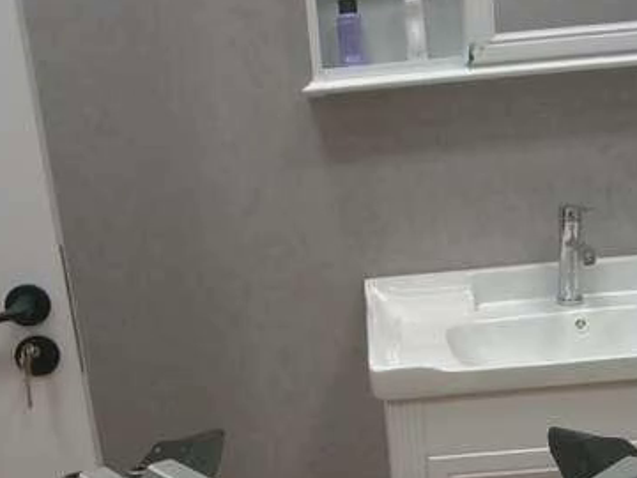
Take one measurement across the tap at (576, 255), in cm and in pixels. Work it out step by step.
Physical size: about 18.9 cm
Opposite edges: (575, 304), (578, 206)
Size in pixels = sqrt((578 - 575)^2 + (304 - 206)^2) = 98 px
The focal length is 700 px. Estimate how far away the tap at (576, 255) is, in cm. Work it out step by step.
Distance = focal length * physical size / size in pixels = 700 * 18.9 / 98 = 135.0 cm
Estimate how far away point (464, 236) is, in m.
1.404
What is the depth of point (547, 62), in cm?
122.5
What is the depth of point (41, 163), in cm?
76.0
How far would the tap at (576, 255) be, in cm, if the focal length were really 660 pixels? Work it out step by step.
Distance = focal length * physical size / size in pixels = 660 * 18.9 / 98 = 127.3 cm
